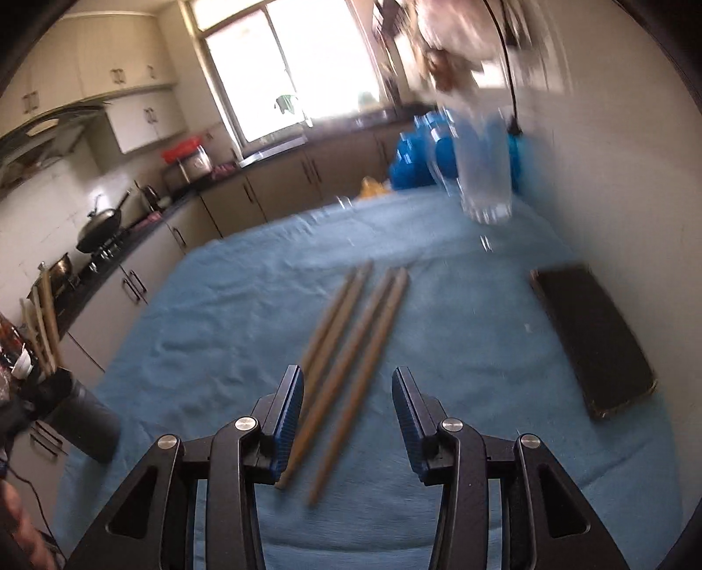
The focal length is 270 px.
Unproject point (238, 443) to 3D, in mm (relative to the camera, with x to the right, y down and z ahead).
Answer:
(-31, 41, 66)

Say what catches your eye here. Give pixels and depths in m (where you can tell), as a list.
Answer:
- clear glass (487, 175)
- holder (83, 421)
- wok (101, 228)
- blue cloth (219, 307): 0.345 m
- flat dark case (592, 342)

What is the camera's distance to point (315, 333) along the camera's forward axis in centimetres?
25.6

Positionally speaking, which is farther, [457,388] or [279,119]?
[279,119]

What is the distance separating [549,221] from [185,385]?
2.214 feet

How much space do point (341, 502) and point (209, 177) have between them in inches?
69.96

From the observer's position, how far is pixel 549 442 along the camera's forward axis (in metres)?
0.12

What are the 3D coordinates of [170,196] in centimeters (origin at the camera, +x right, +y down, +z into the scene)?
(-114.5, -69.1, 137.7)

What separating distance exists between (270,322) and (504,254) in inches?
10.86

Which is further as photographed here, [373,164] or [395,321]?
[373,164]

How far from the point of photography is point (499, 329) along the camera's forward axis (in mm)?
200

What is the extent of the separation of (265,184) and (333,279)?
127.1cm

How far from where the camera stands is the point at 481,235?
30.4cm

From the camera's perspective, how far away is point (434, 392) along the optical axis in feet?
0.59

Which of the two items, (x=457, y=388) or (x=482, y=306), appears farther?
(x=482, y=306)

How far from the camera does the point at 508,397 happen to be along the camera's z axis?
15.6cm

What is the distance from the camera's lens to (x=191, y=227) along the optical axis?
51.49 inches

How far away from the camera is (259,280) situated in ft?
1.19
